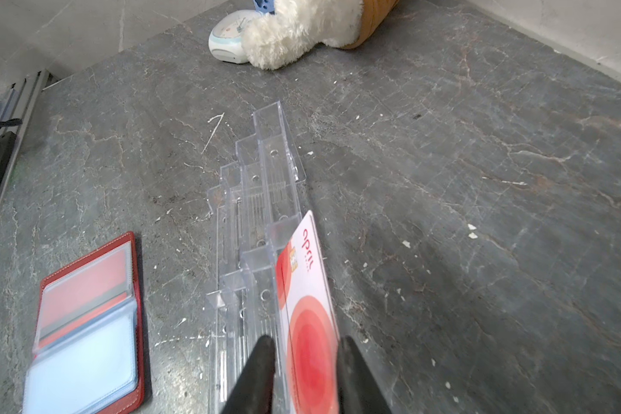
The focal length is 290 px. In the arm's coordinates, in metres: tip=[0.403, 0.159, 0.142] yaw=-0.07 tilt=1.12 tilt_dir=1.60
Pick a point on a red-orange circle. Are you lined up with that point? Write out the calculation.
Red-orange circle: pixel (313, 343)
Going straight down, the gripper lands at: (318, 364)
Error right in the picture ~ -0.003 m
Error up in the picture ~ 0.008 m
Picture right, in the arm's axes = (cos(yaw), sin(yaw)) = (cos(-0.07), sin(-0.07)) = (0.998, -0.070)
Picture up, in the arm's axes = (-sin(yaw), cos(yaw)) = (0.070, 0.998)
Move = error right * picture right + error up * picture up = -0.003 * (0.998, -0.070) + 0.008 * (0.070, 0.998) = (-0.002, 0.008) m
Goal = tip + move = (0.403, 0.159) + (-0.002, 0.008) = (0.401, 0.167) m
Length of the move = sqrt((-0.002)**2 + 0.008**2) = 0.008 m
Lined up (within 0.02 m)? 0.008 < 0.02, so yes
